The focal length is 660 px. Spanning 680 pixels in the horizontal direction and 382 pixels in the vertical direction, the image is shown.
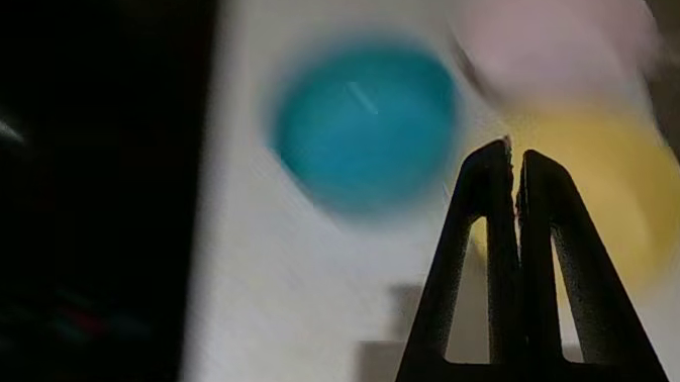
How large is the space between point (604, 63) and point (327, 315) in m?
0.252

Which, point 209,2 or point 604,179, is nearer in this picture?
point 604,179

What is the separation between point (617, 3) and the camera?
0.439 m

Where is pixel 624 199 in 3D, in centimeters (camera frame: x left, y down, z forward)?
(-16.0, 0.5, 34.9)

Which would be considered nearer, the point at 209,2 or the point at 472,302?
the point at 472,302

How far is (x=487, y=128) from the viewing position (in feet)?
1.346

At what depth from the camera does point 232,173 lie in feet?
1.440

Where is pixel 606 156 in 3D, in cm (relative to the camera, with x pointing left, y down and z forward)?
(-15.3, -2.0, 36.0)

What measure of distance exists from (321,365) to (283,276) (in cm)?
6.1

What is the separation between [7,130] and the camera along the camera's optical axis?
0.473 metres

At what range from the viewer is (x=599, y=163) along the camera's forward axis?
1.198 ft

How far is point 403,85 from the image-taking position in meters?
0.422

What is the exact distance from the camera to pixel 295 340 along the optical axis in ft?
1.232

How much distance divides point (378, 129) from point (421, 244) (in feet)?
0.258

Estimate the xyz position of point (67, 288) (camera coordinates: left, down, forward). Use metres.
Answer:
(0.155, 0.057, 0.408)

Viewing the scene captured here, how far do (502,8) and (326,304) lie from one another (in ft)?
0.816

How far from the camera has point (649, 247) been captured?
33.0 cm

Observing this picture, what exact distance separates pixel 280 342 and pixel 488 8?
276 millimetres

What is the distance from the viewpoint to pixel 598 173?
366 mm

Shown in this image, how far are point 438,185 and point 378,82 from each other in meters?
0.079
